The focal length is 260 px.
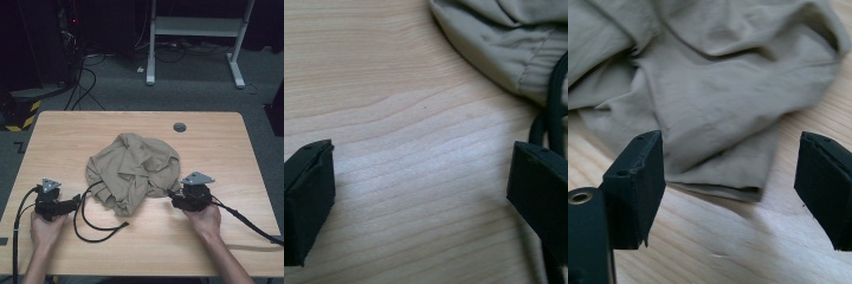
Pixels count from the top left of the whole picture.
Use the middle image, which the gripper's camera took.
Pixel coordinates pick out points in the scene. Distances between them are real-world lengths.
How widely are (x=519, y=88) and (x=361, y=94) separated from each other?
0.083 meters

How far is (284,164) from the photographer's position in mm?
68

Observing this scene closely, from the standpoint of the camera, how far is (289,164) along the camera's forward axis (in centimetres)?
6.9

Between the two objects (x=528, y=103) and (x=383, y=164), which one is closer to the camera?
(x=383, y=164)

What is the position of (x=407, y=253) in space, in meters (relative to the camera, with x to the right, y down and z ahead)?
(-0.007, 0.042, 0.096)

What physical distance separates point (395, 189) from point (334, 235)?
0.098 feet

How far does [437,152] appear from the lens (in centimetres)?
11.9

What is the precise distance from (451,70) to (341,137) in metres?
0.073

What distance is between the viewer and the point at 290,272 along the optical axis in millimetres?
85

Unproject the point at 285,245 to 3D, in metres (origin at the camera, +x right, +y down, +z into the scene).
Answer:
(-0.035, 0.026, 0.061)

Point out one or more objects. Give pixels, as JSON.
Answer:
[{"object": "black cable", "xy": [560, 71]}]

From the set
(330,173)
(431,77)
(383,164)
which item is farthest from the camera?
(431,77)

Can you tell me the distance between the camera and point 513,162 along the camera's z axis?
9.3cm

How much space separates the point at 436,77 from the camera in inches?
5.59

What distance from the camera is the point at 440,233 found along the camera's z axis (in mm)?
102

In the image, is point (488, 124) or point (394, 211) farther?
point (488, 124)

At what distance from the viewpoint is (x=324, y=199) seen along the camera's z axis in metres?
0.078

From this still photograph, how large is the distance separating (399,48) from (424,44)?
1.6 cm
